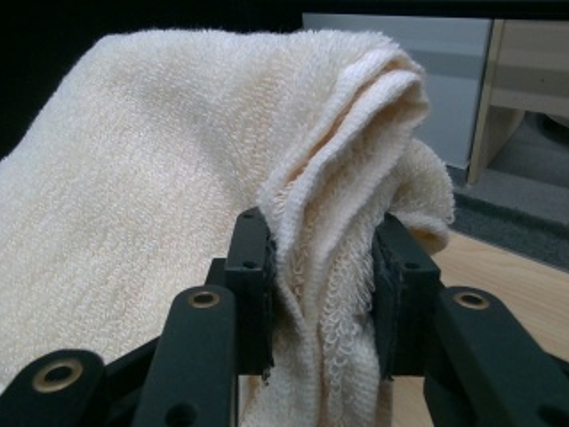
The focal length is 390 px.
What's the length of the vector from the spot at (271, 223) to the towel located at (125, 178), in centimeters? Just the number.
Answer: 6.9
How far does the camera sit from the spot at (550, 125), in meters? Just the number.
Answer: 1.682
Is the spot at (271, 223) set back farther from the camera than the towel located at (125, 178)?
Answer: No.
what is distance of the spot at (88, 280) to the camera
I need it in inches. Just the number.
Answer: 4.8
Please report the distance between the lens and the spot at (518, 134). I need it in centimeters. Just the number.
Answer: 166.2
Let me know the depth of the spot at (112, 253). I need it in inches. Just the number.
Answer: 5.0
